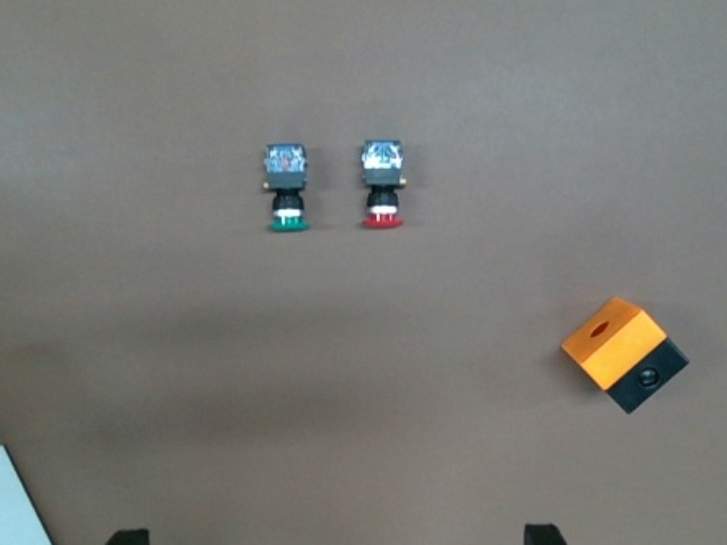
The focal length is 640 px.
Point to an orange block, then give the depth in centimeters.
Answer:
[624, 355], 54.1 centimeters

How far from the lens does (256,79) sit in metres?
0.61

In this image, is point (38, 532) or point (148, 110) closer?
point (148, 110)

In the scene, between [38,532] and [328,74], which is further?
[38,532]

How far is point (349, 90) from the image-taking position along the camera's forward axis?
604 millimetres

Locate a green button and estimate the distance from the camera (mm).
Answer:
[287,187], 593 mm

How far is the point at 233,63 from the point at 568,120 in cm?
31.9

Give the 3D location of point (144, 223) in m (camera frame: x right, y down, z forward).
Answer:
(-0.215, -0.048, 0.633)

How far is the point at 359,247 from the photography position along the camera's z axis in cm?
62.3

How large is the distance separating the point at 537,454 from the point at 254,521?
1.013 feet

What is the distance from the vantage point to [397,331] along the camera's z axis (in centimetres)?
63.1

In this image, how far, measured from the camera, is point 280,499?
0.66m

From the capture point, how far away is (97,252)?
0.64 metres

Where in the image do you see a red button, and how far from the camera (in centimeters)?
(380, 184), 58.7 centimeters

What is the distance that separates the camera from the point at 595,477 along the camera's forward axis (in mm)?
638

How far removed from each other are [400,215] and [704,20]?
327 millimetres

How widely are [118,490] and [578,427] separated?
0.49 meters

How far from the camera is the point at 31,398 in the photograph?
0.67m

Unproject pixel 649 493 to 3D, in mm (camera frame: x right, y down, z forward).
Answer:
(298, 230, 637)

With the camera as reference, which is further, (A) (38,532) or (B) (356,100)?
(A) (38,532)
